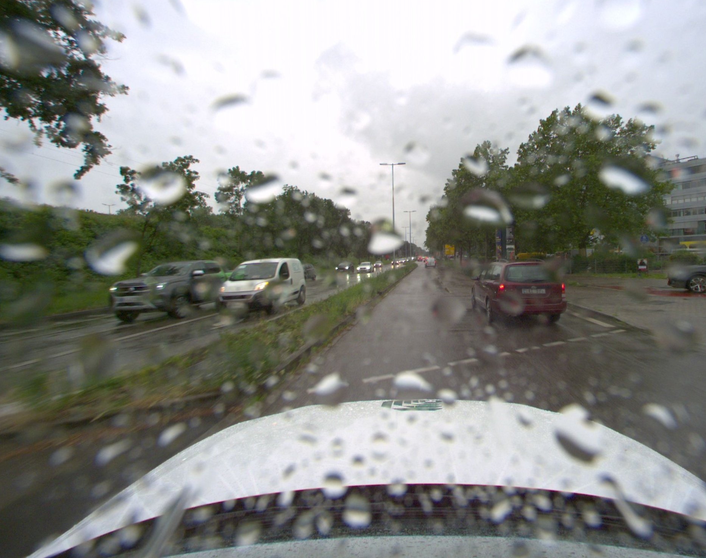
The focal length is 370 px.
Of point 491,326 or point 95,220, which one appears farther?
point 95,220

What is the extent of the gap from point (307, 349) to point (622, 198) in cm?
3316

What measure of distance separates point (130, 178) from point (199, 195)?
50.7 feet

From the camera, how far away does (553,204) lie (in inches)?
1201

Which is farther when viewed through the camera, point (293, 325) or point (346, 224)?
point (346, 224)

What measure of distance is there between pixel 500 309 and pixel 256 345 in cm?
506

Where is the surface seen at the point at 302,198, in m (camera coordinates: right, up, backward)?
(-6.28, 10.64, -49.63)

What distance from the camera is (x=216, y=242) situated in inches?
1883

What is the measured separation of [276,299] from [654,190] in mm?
32362

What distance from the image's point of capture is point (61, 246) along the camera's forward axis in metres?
27.6

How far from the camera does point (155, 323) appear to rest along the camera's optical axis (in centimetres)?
1168

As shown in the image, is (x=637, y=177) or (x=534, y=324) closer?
(x=534, y=324)

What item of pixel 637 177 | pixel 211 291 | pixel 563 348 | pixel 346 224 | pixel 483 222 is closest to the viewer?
pixel 563 348

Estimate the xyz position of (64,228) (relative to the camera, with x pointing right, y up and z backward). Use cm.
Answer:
(-2096, 384, -3069)

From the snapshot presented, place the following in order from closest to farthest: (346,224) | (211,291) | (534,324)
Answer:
1. (534,324)
2. (211,291)
3. (346,224)

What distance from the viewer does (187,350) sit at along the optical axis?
607cm

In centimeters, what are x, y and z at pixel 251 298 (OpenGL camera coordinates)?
(-284, -53, -1126)

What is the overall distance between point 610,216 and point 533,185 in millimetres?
7750

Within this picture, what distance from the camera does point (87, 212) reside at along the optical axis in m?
35.2

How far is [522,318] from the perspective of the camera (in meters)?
7.31

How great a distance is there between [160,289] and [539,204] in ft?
108

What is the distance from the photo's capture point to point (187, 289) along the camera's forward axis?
12.8 m

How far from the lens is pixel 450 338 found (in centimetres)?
686
